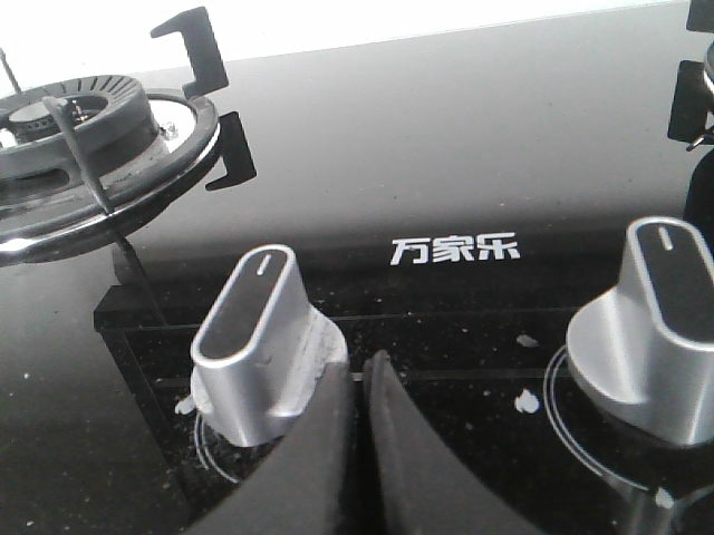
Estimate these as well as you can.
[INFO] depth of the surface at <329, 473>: 0.073m
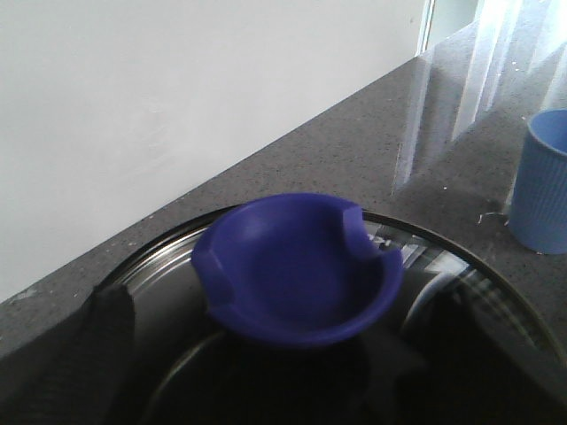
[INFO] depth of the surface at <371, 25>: 0.605m
